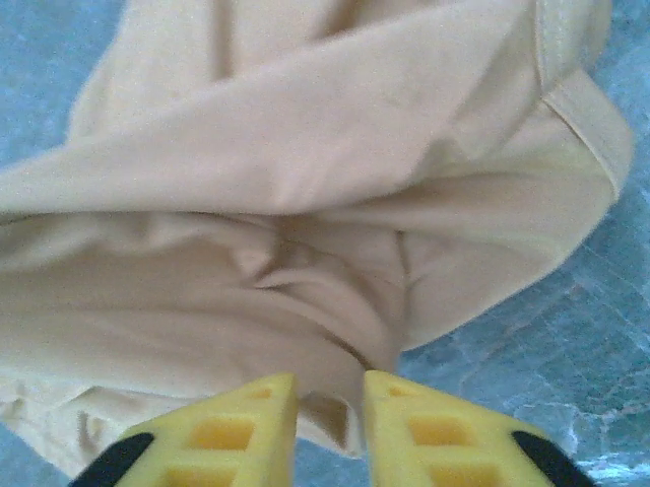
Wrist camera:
front-most of the surface at 578,134, the surface at 455,426 = the surface at 455,426
depth of the surface at 500,232 = 12.3 centimeters
the surface at 578,134 ↔ the surface at 500,232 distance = 3.4 centimeters
the surface at 234,445 camera depth = 6.8 centimeters
point-to-point distance the surface at 455,426–the surface at 568,420 = 9.7 centimeters
the surface at 568,420 depth value = 13.5 centimeters
viewer distance to the surface at 496,303 = 14.3 centimeters
the surface at 392,267 distance from viewpoint = 15.0 centimeters
